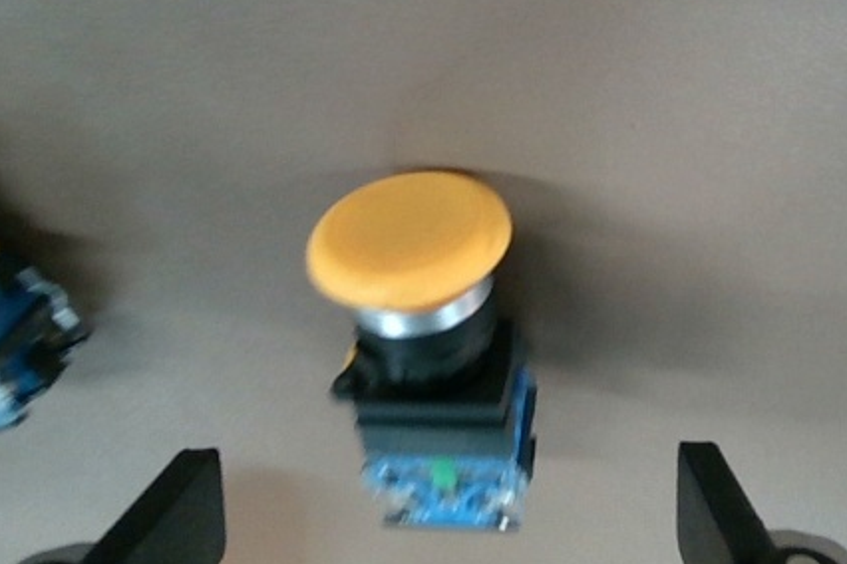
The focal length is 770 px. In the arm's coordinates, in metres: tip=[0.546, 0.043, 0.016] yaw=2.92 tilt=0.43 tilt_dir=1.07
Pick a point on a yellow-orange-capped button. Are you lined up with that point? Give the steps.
Yellow-orange-capped button: pixel (418, 322)
Where the gripper would land: (455, 462)
Error right in the image ≈ -0.004 m
Error up in the image ≈ 0.040 m
Image right, in the arm's axes = (cos(yaw), sin(yaw)) = (cos(2.92), sin(2.92)) = (-0.976, 0.220)
Image up, in the arm's axes = (-sin(yaw), cos(yaw)) = (-0.220, -0.976)
Move = error right × image right + error up × image up = -0.004 × (-0.976, 0.220) + 0.040 × (-0.220, -0.976) = (-0.005, -0.040) m
Goal = tip + move = (0.546, 0.043) + (-0.005, -0.040) = (0.541, 0.003) m
Distance to move = √((-0.005)² + (-0.040)²) = 0.040 m
Lined up (within 0.02 m)? 0.040 ≥ 0.02, so no
